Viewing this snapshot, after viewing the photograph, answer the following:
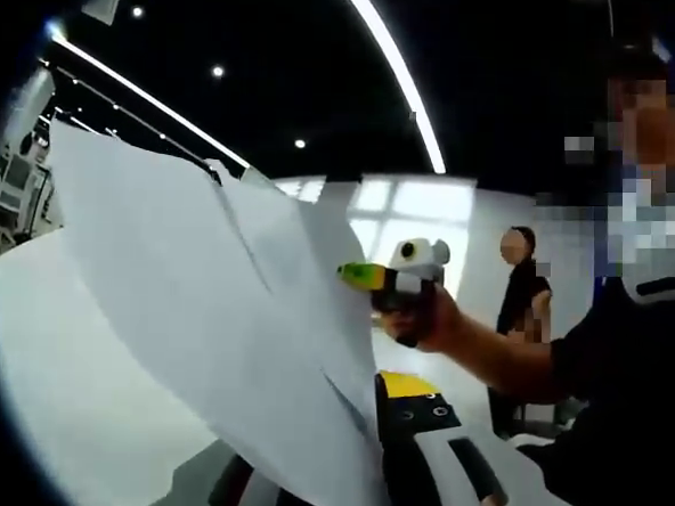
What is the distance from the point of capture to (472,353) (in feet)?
0.98

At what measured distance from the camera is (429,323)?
0.30 meters

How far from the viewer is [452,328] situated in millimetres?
301

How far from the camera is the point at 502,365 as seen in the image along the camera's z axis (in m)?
0.28

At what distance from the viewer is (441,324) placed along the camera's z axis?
0.30 meters
